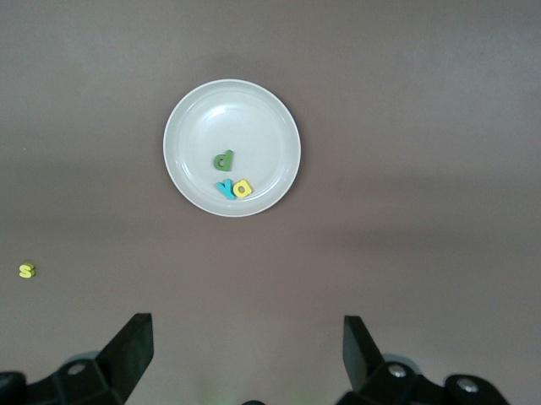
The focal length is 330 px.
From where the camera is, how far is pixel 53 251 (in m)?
0.552

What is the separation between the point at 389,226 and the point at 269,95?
276mm

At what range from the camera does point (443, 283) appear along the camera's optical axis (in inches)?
21.58

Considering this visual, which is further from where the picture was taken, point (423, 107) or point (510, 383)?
point (510, 383)

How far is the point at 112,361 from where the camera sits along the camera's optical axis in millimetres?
113

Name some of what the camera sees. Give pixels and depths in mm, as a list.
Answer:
- beige plate (202, 126): 480 mm

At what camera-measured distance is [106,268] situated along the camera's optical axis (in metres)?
0.559

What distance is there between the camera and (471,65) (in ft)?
1.482

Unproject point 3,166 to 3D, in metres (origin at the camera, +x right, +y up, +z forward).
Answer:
(-0.424, 0.059, 0.511)

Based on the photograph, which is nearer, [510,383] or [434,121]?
[434,121]

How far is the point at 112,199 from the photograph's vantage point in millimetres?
523

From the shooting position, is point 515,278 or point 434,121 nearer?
point 434,121

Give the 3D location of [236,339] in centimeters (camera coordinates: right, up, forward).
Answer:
(-6.6, -24.8, 59.3)

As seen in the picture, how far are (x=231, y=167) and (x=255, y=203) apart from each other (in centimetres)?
6.7

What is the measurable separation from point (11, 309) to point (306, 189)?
0.573 m

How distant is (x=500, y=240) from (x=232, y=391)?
0.548 m

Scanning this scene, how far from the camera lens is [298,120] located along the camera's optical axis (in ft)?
1.573

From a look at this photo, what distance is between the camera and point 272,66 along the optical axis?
0.459 m
